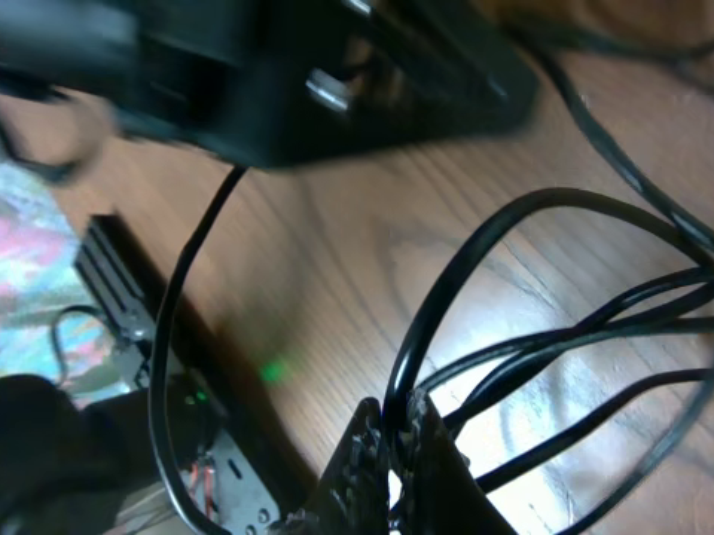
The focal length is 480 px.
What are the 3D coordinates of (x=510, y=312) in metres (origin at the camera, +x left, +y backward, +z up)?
(-0.076, -0.234, -0.022)

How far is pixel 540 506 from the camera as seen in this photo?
0.761 feet

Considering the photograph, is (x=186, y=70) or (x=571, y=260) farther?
(x=571, y=260)

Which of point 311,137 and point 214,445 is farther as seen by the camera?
point 214,445

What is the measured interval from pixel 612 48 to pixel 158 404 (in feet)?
1.086

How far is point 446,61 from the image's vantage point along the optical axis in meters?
0.113

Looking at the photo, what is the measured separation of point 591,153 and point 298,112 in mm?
159

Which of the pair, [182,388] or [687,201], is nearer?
[687,201]

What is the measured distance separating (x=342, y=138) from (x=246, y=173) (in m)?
0.247

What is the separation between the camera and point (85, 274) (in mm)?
446

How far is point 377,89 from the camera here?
0.111 metres

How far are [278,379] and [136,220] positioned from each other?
205 millimetres

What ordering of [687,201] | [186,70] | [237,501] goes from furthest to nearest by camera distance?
[237,501] > [687,201] > [186,70]

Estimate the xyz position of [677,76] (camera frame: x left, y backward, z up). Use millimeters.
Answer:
(-130, -186, 77)

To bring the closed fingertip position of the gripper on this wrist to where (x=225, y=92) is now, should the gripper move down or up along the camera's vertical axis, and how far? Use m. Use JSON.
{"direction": "up", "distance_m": 0.069}

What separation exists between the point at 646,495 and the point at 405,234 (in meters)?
0.168

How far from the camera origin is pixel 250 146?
0.100 m

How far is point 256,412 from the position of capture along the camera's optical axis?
351 millimetres

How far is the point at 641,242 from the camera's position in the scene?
198mm

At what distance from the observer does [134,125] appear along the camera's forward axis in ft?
0.317

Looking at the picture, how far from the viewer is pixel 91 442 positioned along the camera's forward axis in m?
0.282

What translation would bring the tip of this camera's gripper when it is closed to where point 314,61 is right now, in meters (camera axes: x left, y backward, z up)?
(0.014, -0.004, 0.076)

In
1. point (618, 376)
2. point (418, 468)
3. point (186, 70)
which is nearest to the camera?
point (418, 468)

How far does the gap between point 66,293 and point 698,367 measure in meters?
1.067

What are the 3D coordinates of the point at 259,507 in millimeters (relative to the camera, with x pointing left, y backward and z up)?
(62, -312, -154)

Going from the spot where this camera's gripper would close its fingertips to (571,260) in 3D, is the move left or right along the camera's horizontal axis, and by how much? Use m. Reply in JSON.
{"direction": "right", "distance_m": 0.093}

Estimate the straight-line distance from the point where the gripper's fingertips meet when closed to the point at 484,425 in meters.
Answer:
0.171
